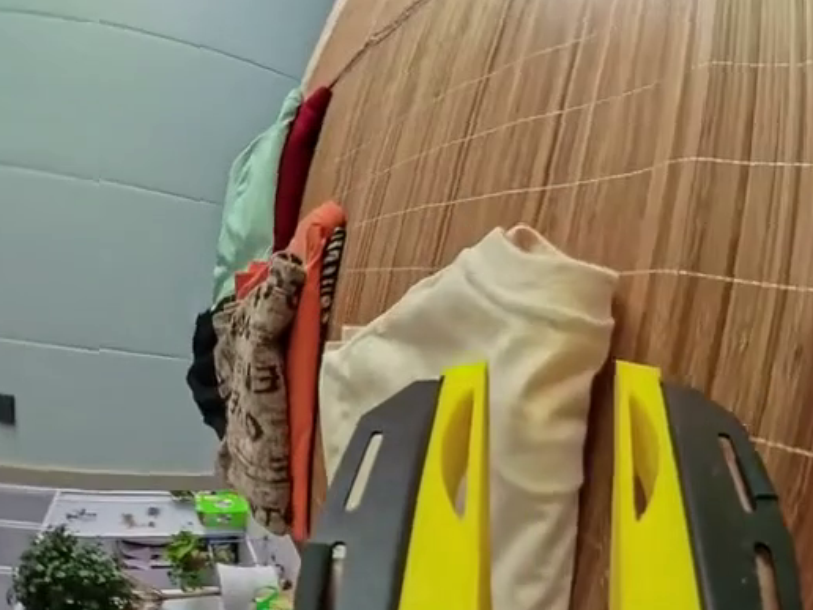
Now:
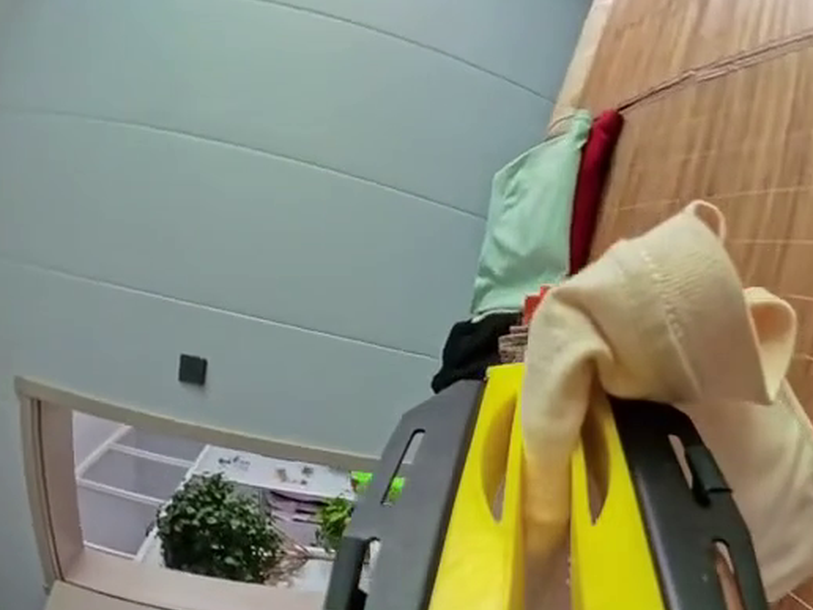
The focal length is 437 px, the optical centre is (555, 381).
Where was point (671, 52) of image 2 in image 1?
[372, 21]
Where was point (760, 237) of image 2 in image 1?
[380, 166]
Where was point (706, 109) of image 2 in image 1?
[374, 65]
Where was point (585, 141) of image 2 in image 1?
[292, 118]
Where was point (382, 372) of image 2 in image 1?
[178, 386]
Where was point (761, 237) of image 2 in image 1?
[381, 166]
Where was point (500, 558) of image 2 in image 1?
moved
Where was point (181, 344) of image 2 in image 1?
out of view
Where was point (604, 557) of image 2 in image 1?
moved
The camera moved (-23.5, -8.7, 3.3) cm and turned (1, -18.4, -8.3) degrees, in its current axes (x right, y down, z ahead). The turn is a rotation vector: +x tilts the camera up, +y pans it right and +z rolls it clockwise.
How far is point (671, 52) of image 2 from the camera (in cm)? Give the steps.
Match in image 1: (372, 21)
Lens distortion: too large to triangulate
Depth by eye ≈ 61.6 cm
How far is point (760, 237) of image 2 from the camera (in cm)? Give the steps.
Match in image 1: (380, 166)
Lens distortion: too large to triangulate
Depth by eye ≈ 42.9 cm
